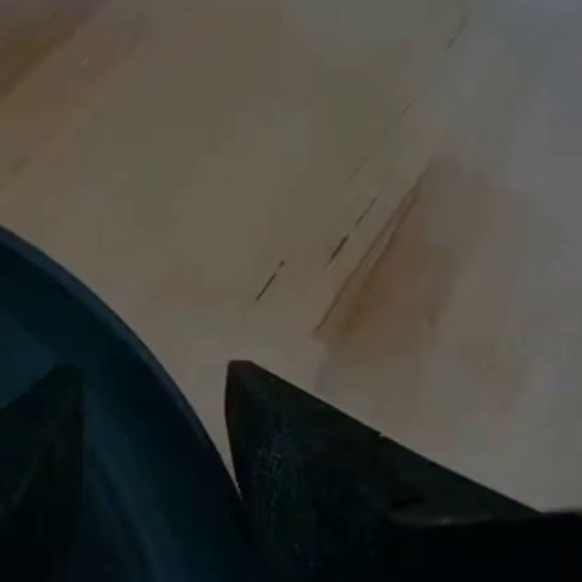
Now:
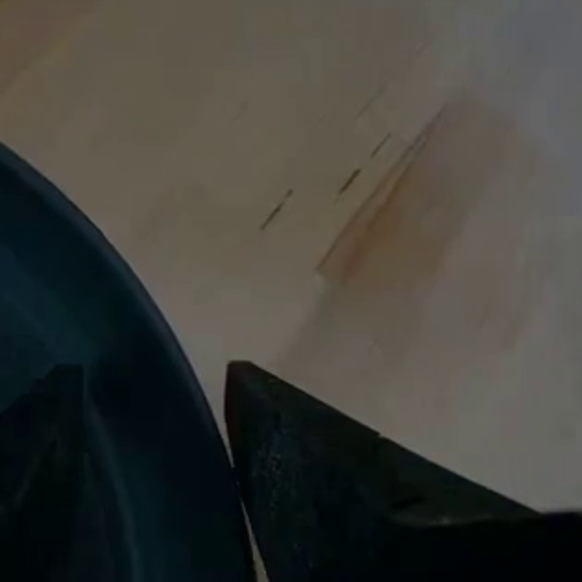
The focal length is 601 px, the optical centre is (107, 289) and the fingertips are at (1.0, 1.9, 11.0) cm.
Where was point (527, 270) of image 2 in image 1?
[525, 320]
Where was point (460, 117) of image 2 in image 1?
[444, 180]
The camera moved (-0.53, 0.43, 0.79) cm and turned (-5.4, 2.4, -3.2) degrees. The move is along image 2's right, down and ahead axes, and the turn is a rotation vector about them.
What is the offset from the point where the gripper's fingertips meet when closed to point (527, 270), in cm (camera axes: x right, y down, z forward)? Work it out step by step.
In image 1: (525, 320)
Lens distortion: small
Corrected for the turn = (525, 320) rotated by (5.4, -2.4, 3.2) degrees = (487, 285)
Disparity in x = 487 - 527 = -40 px
Pixels from centre = 487 - 107 = 380 px
Depth = (focal length * move right - pixels from centre * move ahead) / disparity = (601 * (-0.53) - 380 * 0.79) / (-40) = (-318.53 - 300.2) / (-40) = -618.73 / (-40) = 15.5 cm
Right of the camera: about 11.0 cm
Down from the camera: about -0.5 cm
Offset = (right, down, depth) - fingertips = (11.0, -0.5, 15.5) - (1.0, 1.9, 11.0) = (10.0, -2.4, 4.5) cm
Between the fingers? no
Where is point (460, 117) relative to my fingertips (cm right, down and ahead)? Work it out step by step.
In image 1: (444, 180)
Lens distortion: small
Corrected for the turn = (444, 180) rotated by (5.4, -2.4, 3.2) degrees = (425, 142)
Disparity in x = 425 - 460 = -35 px
Pixels from centre = 425 - 107 = 318 px
Depth = (focal length * move right - pixels from centre * move ahead) / disparity = (601 * (-0.53) - 318 * 0.79) / (-35) = (-318.53 - 251.22) / (-35) = -569.75 / (-35) = 16.3 cm
Right of the camera = (x - centre x) * depth / focal length = (460 - 107) * 16.3 / 601 = 9.6 cm
Down from the camera = (y - centre y) * depth / focal length = (117 - 289) * 16.3 / 601 = -4.7 cm
Offset = (right, down, depth) - fingertips = (9.6, -4.7, 16.3) - (1.0, 1.9, 11.0) = (8.6, -6.6, 5.3) cm
Between the fingers? no
